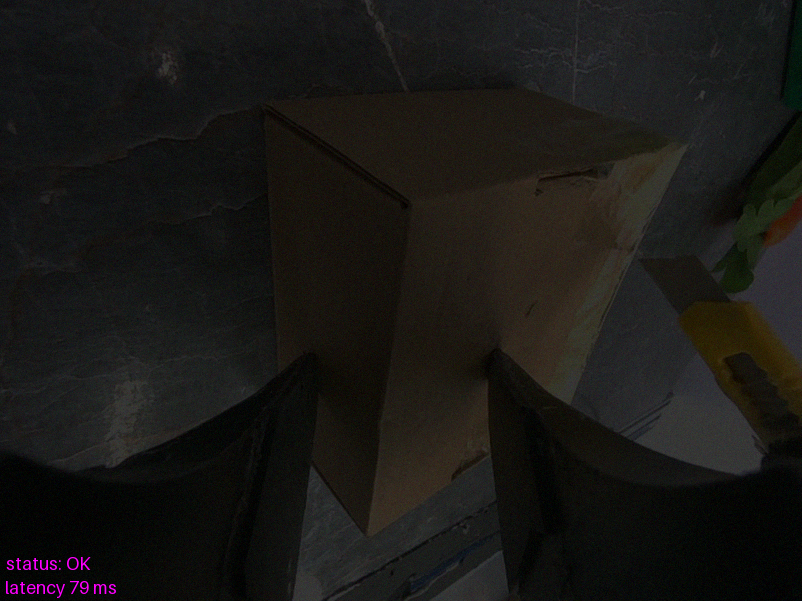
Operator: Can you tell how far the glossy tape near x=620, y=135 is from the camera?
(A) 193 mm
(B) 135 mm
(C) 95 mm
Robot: B
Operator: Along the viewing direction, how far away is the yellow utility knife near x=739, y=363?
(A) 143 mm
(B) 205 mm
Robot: A
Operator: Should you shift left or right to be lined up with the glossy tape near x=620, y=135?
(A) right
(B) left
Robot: A
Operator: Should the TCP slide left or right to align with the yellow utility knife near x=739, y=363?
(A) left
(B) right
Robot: B
